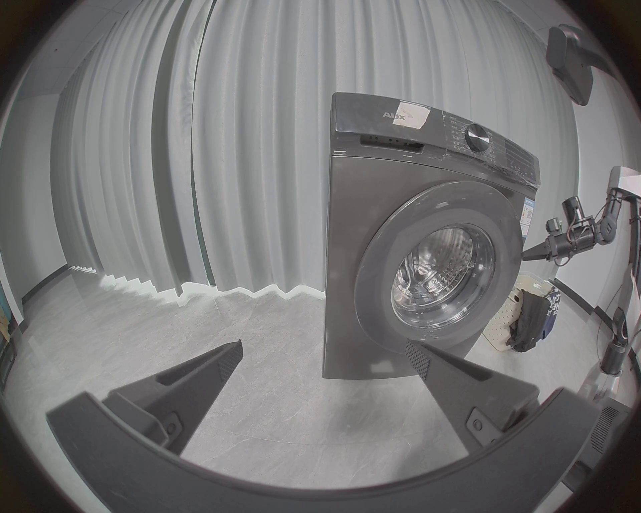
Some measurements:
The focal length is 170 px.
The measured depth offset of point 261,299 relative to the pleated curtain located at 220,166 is 254 millimetres.
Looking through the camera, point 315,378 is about 579 millimetres away.
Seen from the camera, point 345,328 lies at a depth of 440 millimetres.
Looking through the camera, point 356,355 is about 488 millimetres away.
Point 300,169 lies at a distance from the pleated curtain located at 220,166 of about 426 millimetres.
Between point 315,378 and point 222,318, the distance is 599 millimetres.
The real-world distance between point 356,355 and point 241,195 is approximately 868 millimetres.
